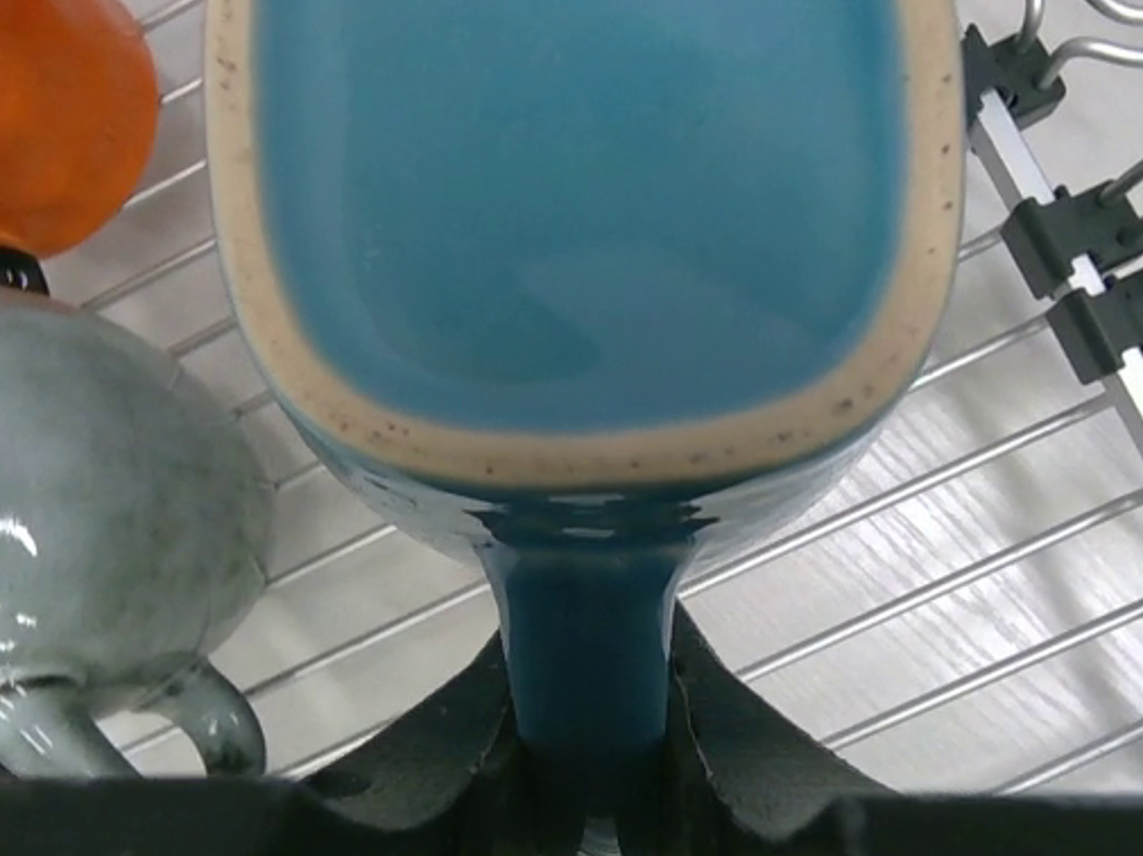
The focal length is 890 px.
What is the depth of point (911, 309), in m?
0.065
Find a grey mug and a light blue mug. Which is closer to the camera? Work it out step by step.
Grey mug: pixel (59, 508), depth ≈ 15.9 cm
Light blue mug: pixel (578, 189), depth ≈ 5.9 cm
Depths: 5.9 < 15.9
Answer: light blue mug
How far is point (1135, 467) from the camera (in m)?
0.248
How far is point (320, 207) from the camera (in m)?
0.059
